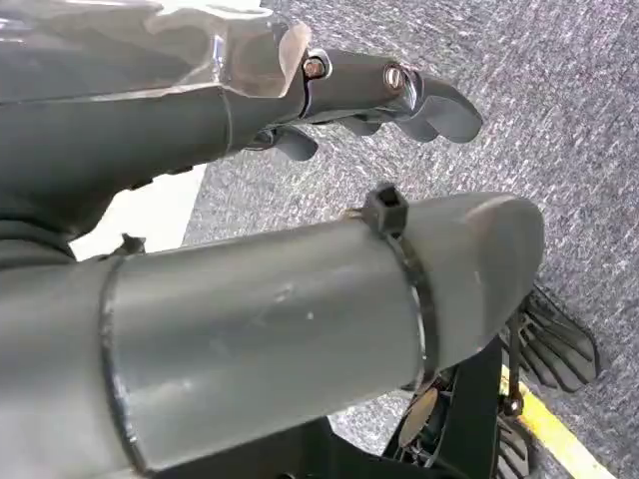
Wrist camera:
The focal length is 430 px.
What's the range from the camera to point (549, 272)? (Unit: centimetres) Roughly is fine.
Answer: 58
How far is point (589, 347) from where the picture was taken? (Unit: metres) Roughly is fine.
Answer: 0.52
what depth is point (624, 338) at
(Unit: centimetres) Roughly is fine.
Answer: 51
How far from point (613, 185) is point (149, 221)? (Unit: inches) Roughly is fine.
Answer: 45
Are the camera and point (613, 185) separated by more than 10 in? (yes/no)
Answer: yes
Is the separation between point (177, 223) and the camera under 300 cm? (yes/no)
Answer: yes
